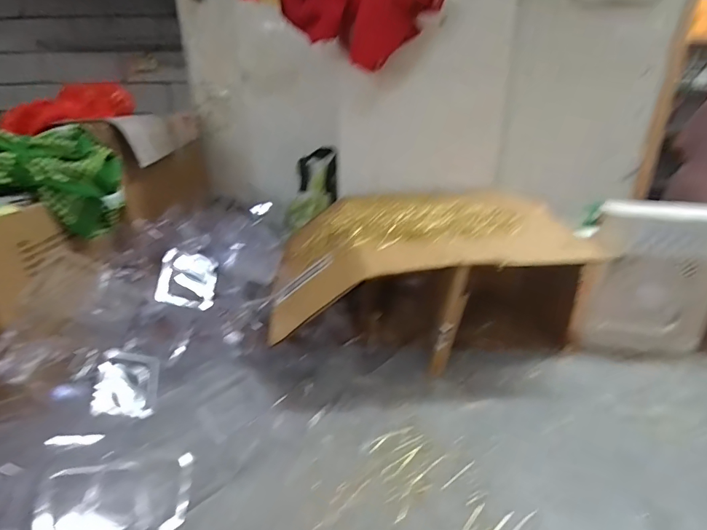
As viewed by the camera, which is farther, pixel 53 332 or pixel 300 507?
pixel 53 332

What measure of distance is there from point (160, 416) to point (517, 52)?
35.80 inches

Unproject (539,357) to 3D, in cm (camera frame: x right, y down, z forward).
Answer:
(31.6, 15.7, 69.5)

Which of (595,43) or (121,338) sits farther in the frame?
(595,43)

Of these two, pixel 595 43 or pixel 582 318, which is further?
pixel 595 43

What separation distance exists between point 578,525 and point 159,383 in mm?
559

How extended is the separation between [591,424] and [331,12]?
766 mm

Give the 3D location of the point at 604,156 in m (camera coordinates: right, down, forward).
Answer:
(0.573, -0.248, 0.933)

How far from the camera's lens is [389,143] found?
88.4cm

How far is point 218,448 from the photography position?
0.502 m

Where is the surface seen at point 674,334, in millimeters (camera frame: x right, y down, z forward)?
(576, 125, 735)

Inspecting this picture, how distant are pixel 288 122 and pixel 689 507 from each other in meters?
1.052

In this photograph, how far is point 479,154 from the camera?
0.904 meters

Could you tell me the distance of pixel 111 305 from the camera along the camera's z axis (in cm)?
63.8

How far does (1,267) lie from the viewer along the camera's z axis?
20.56 inches

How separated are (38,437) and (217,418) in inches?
7.94

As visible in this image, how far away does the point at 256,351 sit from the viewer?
0.684 metres

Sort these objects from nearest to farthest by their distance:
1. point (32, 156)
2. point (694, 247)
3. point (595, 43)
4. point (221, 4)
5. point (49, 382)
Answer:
point (49, 382) → point (32, 156) → point (694, 247) → point (595, 43) → point (221, 4)

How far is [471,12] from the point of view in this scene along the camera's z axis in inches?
30.91

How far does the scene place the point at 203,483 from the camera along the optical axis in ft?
1.504

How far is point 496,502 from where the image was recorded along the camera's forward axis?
1.461 feet

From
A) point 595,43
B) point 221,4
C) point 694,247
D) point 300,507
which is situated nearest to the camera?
point 300,507

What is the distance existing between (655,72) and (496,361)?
76.0 cm
